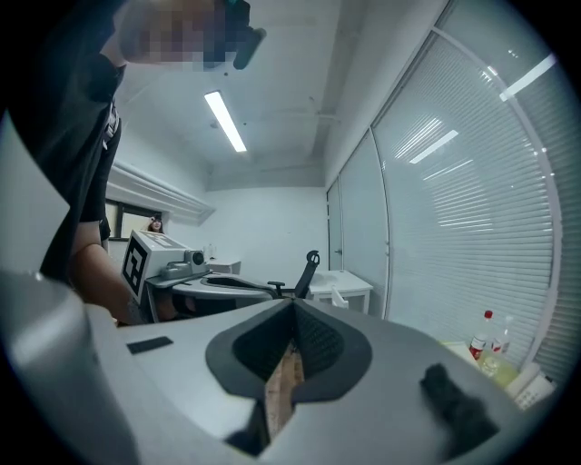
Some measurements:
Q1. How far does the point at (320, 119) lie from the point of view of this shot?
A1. 87.4 in from the camera.

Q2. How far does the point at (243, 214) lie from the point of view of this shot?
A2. 129.2 in from the camera.

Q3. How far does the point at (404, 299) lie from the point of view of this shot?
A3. 32.6 in from the camera.

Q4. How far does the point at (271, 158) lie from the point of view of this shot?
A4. 134.2 in from the camera.

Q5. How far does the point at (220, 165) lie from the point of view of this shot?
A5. 134.3 in from the camera.

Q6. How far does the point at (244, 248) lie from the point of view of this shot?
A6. 126.2 in from the camera.

